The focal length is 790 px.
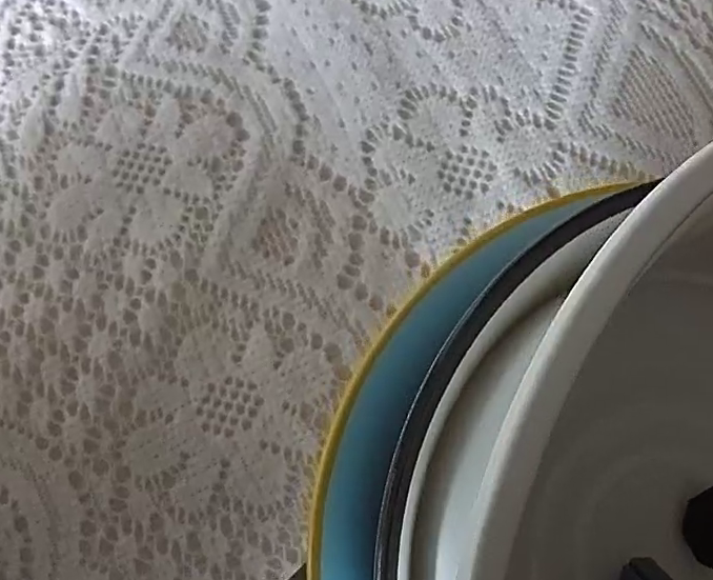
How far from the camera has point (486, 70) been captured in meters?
0.236

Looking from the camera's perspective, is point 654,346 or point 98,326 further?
point 98,326

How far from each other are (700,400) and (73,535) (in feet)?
0.537

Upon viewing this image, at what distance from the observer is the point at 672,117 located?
9.19 inches

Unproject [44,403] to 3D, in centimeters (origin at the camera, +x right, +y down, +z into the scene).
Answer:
(-8.9, 2.9, 20.9)

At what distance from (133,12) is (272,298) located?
0.111 metres

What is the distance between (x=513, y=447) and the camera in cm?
7.8

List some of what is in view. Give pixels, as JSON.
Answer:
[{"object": "lace tablecloth", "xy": [109, 63]}, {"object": "blue plate", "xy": [357, 474]}]

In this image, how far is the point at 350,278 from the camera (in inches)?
8.62

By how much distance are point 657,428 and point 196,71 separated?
0.568 feet

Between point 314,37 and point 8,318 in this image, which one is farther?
point 314,37

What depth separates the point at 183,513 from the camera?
202mm

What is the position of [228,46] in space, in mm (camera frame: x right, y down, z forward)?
(-42, -77, 239)

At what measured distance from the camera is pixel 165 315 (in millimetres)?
214

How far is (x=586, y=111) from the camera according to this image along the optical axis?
9.18 inches

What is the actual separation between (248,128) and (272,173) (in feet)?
0.056

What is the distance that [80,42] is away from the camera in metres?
0.239
